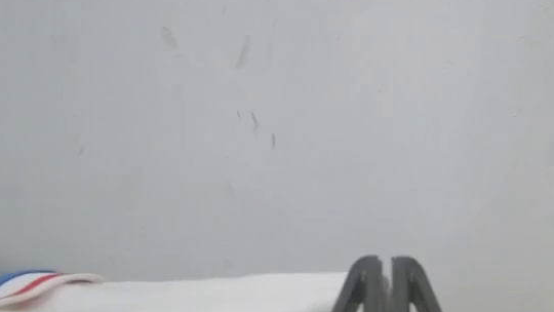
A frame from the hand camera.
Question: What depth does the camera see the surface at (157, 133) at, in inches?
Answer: Maybe 19.3 inches.

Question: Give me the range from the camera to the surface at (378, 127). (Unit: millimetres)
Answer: About 415 millimetres.

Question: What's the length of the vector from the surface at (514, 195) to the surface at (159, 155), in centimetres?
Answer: I'd say 32.0 centimetres.

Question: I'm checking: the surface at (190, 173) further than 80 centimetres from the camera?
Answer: no

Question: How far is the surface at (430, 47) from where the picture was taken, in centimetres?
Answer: Depth: 37.5 centimetres.

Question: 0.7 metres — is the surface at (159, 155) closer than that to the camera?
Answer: yes

